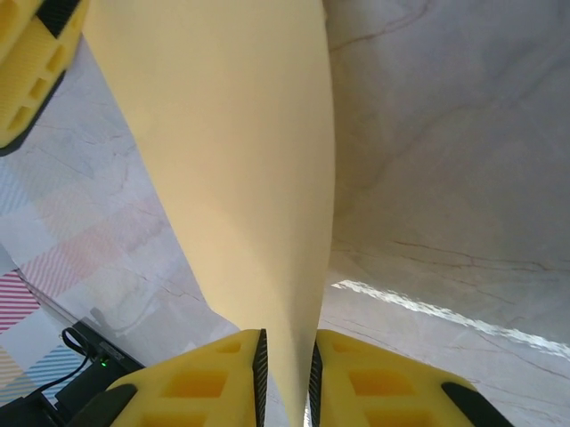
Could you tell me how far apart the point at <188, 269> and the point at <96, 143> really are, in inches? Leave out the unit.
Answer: 2.9
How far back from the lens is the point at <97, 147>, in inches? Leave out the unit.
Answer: 6.3
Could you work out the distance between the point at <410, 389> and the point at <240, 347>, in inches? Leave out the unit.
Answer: 1.4
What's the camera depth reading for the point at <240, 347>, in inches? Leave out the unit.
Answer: 3.1
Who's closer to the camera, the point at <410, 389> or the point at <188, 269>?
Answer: point at <410, 389>
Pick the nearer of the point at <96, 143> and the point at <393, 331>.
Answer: point at <393, 331>
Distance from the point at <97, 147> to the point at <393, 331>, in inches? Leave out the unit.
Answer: 5.8
